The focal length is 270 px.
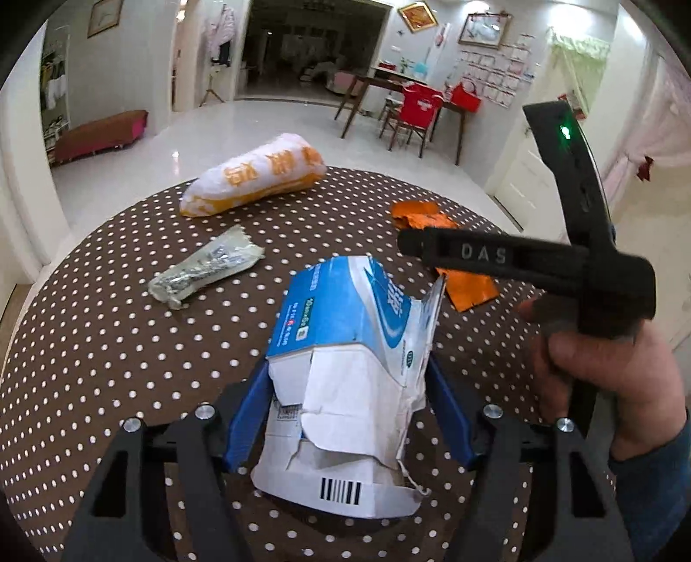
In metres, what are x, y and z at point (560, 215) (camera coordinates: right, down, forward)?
(1.394, -0.441, 1.299)

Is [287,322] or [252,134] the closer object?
[287,322]

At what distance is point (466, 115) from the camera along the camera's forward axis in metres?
2.656

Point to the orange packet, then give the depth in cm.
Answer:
(471, 290), 18.4 cm

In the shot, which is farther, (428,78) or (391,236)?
(428,78)

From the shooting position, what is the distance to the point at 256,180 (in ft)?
0.580

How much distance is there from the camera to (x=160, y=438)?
0.060 m

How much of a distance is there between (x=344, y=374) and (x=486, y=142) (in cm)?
322.0

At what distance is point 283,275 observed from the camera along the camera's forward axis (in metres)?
0.161

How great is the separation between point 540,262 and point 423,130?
3006 millimetres

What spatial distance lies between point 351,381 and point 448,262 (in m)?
0.064

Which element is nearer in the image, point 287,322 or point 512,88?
point 287,322

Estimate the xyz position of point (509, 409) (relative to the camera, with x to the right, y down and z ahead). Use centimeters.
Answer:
(10.1, 7.7, 12.9)

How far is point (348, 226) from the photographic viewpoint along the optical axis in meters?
0.208

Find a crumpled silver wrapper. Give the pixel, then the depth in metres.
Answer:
(205, 269), 0.142 metres

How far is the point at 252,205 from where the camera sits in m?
0.202

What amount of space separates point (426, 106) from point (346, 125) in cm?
85.5

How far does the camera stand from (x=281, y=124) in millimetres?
2587

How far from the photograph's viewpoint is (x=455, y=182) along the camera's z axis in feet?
8.108

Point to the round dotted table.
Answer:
(105, 347)
